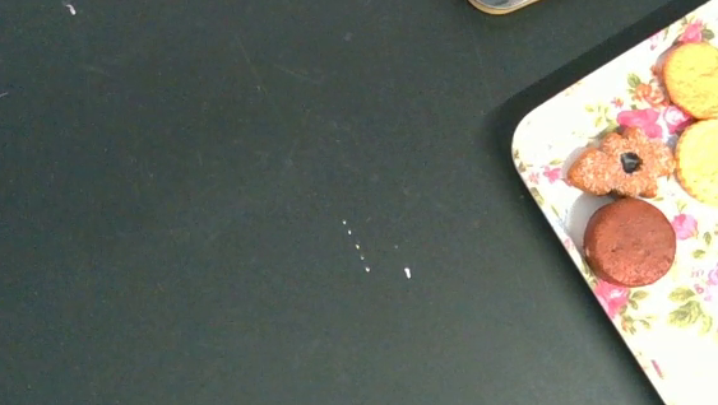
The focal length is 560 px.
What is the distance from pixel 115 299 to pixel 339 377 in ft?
0.386

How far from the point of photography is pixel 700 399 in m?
0.275

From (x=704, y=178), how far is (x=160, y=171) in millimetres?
282

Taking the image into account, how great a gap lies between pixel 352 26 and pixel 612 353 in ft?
0.720

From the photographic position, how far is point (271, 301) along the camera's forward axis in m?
0.282

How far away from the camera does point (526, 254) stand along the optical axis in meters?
0.286

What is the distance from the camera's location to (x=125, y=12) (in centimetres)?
29.8

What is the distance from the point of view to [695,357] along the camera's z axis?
0.277 meters

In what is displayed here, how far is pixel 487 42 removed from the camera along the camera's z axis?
29.7cm

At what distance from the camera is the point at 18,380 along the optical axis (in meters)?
0.278

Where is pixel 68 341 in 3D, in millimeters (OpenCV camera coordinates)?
(-142, 68, 280)

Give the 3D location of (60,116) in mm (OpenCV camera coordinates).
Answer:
(-154, -45, 292)

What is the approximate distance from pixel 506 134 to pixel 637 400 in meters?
0.152

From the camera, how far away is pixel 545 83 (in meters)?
0.295

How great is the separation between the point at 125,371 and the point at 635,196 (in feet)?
0.888

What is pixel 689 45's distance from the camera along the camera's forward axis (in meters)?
0.289

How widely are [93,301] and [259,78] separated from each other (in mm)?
140

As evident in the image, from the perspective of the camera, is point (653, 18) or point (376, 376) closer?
point (376, 376)

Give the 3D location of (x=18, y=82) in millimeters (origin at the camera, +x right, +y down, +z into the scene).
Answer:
(-177, -63, 294)
